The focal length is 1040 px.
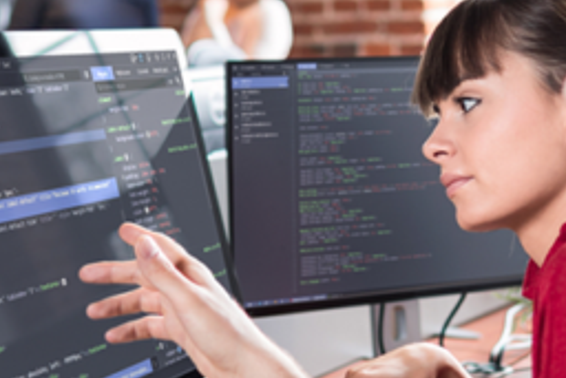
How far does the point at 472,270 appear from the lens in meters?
1.48

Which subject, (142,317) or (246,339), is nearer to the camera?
(246,339)

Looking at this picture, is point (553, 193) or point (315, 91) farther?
point (315, 91)

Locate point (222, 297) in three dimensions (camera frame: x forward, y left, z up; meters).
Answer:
(0.82, 0.05, -0.09)

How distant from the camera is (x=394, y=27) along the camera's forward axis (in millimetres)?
4270

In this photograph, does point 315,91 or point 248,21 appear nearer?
point 315,91

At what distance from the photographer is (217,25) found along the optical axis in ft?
13.4

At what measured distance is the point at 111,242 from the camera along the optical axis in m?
0.92

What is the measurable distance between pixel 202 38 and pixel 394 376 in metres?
3.16

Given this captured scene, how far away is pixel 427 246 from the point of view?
1444 mm

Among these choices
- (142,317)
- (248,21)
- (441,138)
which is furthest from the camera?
(248,21)

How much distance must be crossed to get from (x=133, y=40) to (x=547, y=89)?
41cm

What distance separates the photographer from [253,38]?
3929 mm

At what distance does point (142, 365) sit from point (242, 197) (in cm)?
41

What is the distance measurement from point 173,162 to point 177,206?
0.04 meters

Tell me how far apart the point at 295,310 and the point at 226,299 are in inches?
21.6

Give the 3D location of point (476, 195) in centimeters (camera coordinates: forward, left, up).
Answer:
(108, -20, -1)

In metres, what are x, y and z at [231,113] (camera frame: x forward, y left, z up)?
(1.31, 0.07, 0.09)

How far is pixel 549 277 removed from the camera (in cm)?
88

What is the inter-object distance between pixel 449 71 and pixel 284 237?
35 centimetres

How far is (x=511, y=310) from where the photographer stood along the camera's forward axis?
1.77 metres

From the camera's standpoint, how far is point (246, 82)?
1.32 m

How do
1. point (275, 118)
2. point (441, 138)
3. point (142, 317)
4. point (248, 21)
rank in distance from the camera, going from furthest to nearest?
point (248, 21) > point (275, 118) > point (441, 138) > point (142, 317)
